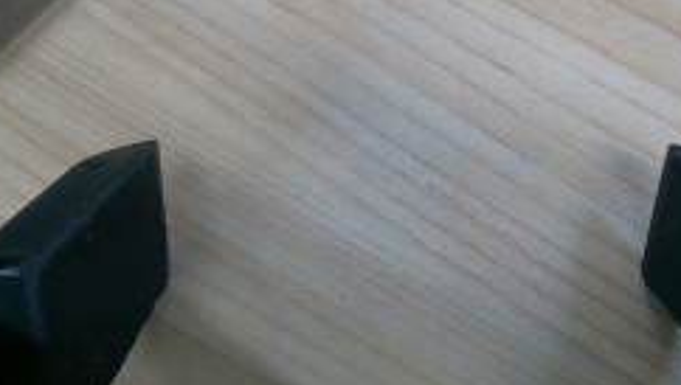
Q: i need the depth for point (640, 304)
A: Roughly 0.099 metres.
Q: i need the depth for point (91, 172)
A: Roughly 0.078 metres.
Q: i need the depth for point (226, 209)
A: Roughly 0.106 metres.
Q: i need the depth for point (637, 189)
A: Roughly 0.107 metres.
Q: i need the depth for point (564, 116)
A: Roughly 0.113 metres.
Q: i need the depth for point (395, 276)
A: Roughly 0.101 metres.
